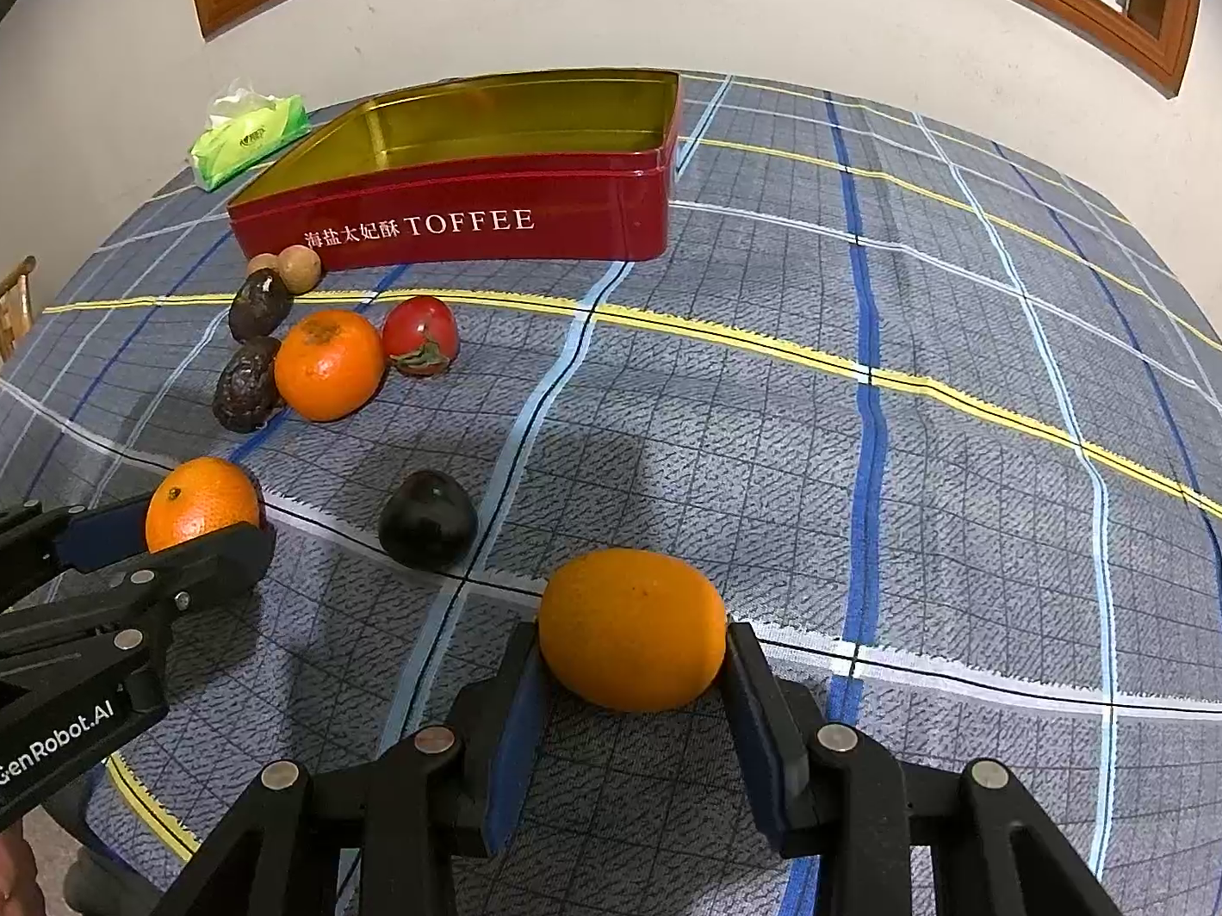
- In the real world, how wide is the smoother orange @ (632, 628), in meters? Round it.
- 0.04 m.
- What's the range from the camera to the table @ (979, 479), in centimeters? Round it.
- 15 cm.
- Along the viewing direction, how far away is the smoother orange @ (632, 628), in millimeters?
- 101 mm.
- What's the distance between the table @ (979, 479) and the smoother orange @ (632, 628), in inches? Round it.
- 5 in.
